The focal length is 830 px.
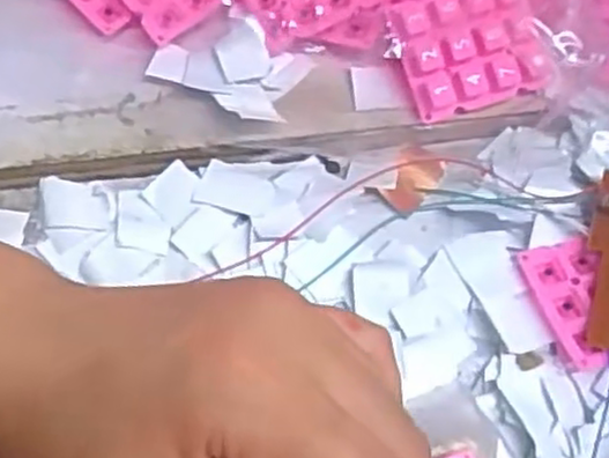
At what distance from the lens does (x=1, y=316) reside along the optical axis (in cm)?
21.2

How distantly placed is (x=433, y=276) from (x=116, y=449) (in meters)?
0.16

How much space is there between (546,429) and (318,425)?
130 mm

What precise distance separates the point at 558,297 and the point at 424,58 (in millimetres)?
105

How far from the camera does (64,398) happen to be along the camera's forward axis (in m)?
0.19

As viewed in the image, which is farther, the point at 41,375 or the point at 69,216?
the point at 69,216

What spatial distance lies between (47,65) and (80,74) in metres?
0.01

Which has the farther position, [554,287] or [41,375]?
[554,287]

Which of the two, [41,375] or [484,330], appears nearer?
[41,375]

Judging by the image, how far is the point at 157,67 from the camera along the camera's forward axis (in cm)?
33.4

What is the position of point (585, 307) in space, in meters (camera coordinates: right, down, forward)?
(0.103, 0.028, 0.305)

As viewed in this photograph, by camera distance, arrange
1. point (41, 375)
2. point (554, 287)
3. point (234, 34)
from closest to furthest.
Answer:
point (41, 375) < point (554, 287) < point (234, 34)

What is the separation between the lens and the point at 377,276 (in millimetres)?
307

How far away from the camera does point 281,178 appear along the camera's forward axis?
33.5cm

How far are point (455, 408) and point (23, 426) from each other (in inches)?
5.46

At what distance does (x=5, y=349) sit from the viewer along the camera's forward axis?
20.5cm

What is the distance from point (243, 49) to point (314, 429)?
19.7cm

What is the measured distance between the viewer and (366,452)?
7.23 inches

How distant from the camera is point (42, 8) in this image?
0.36 m

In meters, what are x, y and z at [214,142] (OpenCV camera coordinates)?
(-0.036, -0.034, 0.325)

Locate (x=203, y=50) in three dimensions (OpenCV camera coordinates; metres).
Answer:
(-0.041, -0.074, 0.337)

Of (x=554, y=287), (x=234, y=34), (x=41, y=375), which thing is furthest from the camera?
(x=234, y=34)

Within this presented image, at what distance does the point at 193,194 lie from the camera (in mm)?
327
